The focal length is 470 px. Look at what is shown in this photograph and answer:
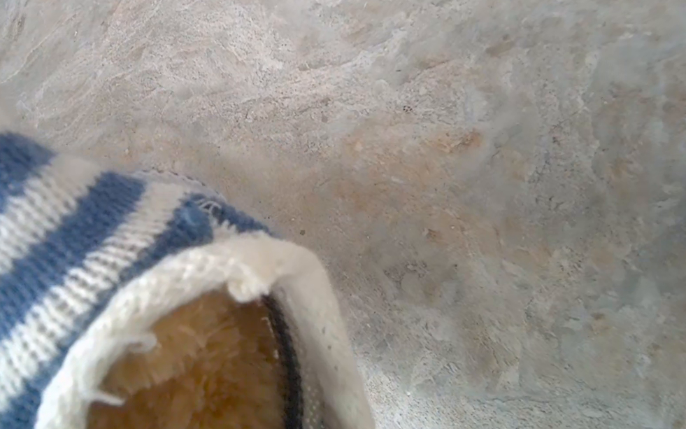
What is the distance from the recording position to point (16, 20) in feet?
1.55

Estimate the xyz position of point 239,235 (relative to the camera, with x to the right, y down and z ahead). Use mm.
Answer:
(-21, 4, 89)

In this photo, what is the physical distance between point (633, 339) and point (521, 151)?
0.361 ft

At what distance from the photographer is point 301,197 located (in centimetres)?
34.8

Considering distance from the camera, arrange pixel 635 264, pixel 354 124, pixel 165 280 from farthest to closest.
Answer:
pixel 354 124, pixel 635 264, pixel 165 280

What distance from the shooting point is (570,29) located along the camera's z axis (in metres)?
0.33

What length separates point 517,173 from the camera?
0.32 m

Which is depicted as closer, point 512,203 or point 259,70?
point 512,203

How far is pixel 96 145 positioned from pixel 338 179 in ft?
0.78

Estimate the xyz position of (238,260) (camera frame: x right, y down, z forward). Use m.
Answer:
(-0.019, 0.008, 0.083)

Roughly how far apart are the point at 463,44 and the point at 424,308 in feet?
0.55

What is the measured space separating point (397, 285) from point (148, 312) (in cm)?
25.4

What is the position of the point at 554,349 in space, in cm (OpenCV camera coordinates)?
(11.2, 6.9, 29.5)

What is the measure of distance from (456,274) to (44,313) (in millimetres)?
268

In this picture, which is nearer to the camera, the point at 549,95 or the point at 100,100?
the point at 549,95

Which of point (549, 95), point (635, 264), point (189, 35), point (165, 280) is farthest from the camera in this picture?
point (189, 35)

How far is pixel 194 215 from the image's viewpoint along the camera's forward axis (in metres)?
0.09

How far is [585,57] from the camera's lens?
0.32 m

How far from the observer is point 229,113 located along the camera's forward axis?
37.7 cm

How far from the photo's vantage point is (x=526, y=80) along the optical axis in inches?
12.89

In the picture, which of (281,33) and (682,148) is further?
(281,33)

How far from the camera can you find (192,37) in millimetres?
403

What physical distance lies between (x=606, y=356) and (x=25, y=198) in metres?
0.30
